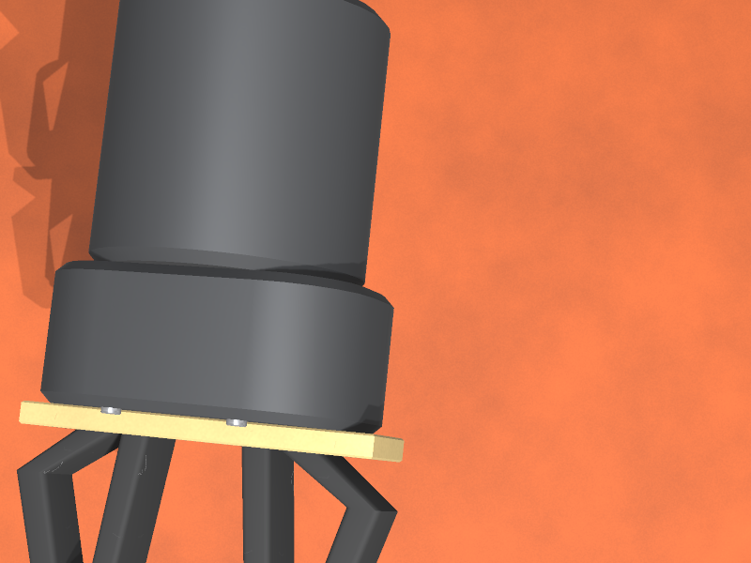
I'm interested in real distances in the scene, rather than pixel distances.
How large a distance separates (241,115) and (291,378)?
2.52 inches

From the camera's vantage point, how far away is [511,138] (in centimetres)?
74.0

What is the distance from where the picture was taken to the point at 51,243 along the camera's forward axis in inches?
28.48

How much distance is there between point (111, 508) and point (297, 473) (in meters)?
0.32

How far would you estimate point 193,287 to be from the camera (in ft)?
1.25

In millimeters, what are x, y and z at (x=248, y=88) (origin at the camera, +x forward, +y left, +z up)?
(382, 31, 46)

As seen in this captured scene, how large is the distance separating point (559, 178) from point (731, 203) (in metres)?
0.08

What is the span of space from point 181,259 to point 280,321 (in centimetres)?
2.8

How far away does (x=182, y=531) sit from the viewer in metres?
0.71

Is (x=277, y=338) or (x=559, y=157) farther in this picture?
(x=559, y=157)

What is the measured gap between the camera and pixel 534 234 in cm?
73.5

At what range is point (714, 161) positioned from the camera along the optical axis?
743mm

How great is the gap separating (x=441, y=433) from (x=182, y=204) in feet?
1.18

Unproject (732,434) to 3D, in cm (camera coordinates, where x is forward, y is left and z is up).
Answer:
(72.7, -16.3, -7.0)

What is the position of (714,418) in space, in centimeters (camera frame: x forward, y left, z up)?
(72.8, -15.5, -6.3)

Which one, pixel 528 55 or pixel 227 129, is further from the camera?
pixel 528 55

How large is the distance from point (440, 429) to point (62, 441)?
32.9 cm

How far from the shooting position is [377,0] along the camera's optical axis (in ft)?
2.44

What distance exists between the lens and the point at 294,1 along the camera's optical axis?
15.21 inches

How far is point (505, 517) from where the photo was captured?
717 mm

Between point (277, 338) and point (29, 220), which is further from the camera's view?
point (29, 220)
